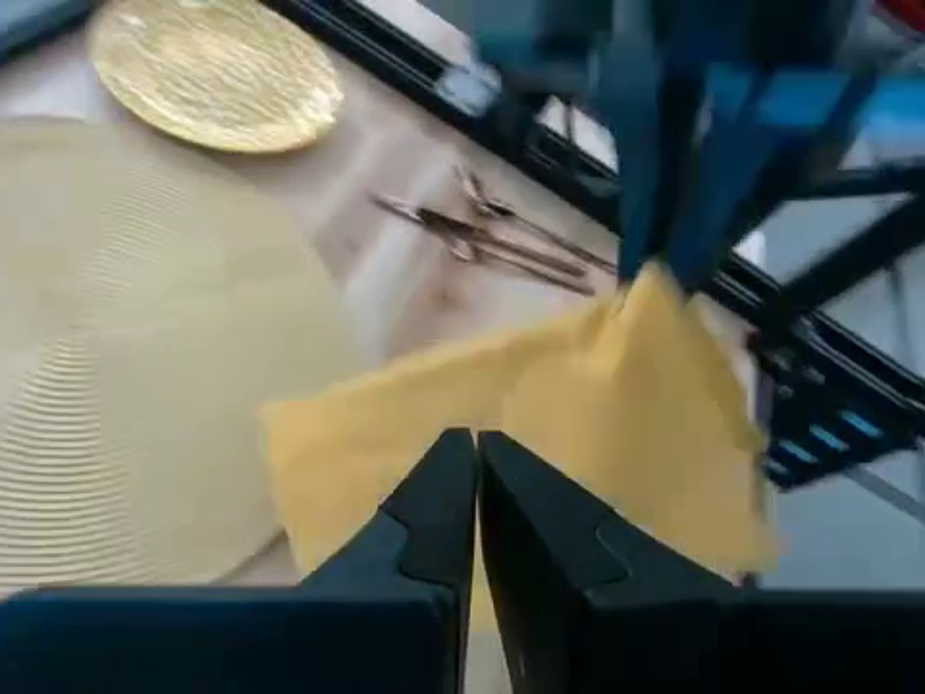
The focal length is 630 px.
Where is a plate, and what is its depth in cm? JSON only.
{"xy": [209, 64], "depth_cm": 57.4}
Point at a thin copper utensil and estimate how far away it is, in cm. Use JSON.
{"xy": [492, 209], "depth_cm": 62.5}
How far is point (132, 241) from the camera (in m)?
0.45
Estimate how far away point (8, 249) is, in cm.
41.4
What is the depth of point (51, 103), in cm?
48.9
